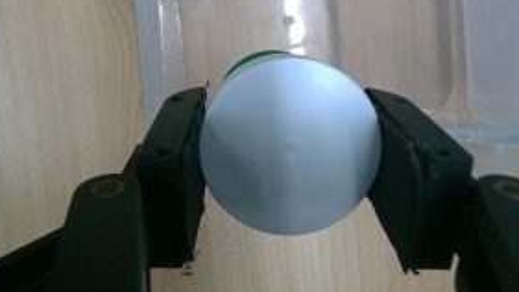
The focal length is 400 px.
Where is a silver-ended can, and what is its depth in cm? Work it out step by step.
Position in the image: (287, 156)
Edge pixels: (206, 116), (374, 177)
Size in pixels = √((374 − 206)² + (177 − 116)²) = 179 px
True size ≈ 4.0 cm
Depth = focal length × true size / size in pixels = 400 × 4.0 / 179 = 8.9 cm
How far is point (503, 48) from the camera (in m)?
0.27
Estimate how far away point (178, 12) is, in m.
0.25
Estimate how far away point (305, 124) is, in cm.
8.7
